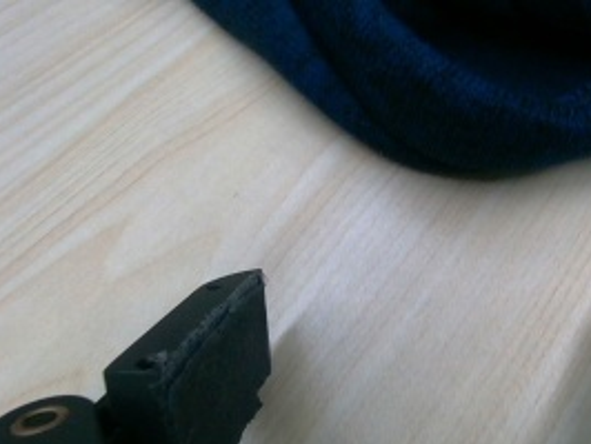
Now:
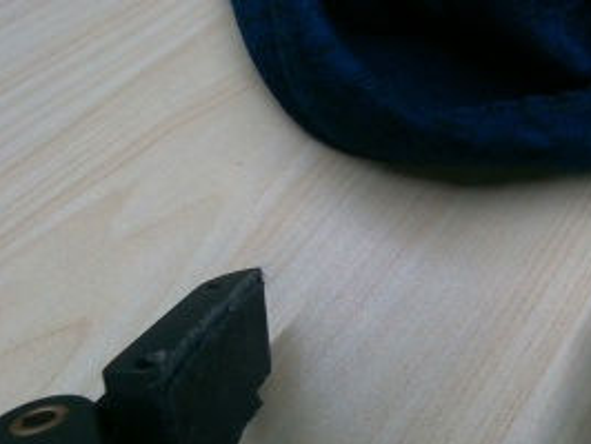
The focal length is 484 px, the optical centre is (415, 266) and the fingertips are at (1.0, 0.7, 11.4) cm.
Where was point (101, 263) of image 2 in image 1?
[95, 307]
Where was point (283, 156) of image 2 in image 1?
[282, 186]
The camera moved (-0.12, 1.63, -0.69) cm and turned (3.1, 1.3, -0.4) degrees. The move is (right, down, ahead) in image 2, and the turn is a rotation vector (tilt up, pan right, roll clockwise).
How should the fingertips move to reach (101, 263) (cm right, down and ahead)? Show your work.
In image 1: (95, 307)
Lens distortion: small
Without the rotation = (95, 307) rotated by (-3.1, -1.3, 0.4) degrees = (77, 332)
Disparity in y = 332 − 263 = 69 px
Pixels from centre = 332 − 266 = 66 px
Depth = (focal length × move down − pixels from centre × move ahead) / disparity = (484 × 1.63 − 66 × (-0.69)) / 69 = (788.92 − (-45.54)) / 69 = 834.46 / 69 = 12.1 cm
Right of the camera = (x − centre x) × depth / focal length = (101 − 415) × 12.1 / 484 = -7.9 cm
Down from the camera = (y − centre y) × depth / focal length = (263 − 266) × 12.1 / 484 = -0.1 cm
Offset = (right, down, depth) − fingertips = (-7.9, -0.1, 12.1) − (1.0, 0.7, 11.4) = (-8.9, -0.8, 0.7) cm
Would the fingertips close on that exact spot? no
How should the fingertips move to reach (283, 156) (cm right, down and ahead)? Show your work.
In image 1: (282, 186)
Lens distortion: small
Without the rotation = (282, 186) rotated by (-3.1, -1.3, 0.4) degrees = (272, 211)
Disparity in y = 211 − 156 = 55 px
Pixels from centre = 211 − 266 = -55 px
Depth = (focal length × move down − pixels from centre × move ahead) / disparity = (484 × 1.63 − (-55) × (-0.69)) / 55 = (788.92 − 37.95) / 55 = 750.97 / 55 = 13.7 cm
Right of the camera = (x − centre x) × depth / focal length = (283 − 415) × 13.7 / 484 = -3.7 cm
Down from the camera = (y − centre y) × depth / focal length = (156 − 266) × 13.7 / 484 = -3.1 cm
Offset = (right, down, depth) − fingertips = (-3.7, -3.1, 13.7) − (1.0, 0.7, 11.4) = (-4.7, -3.8, 2.3) cm
Would the fingertips close on that exact spot? no
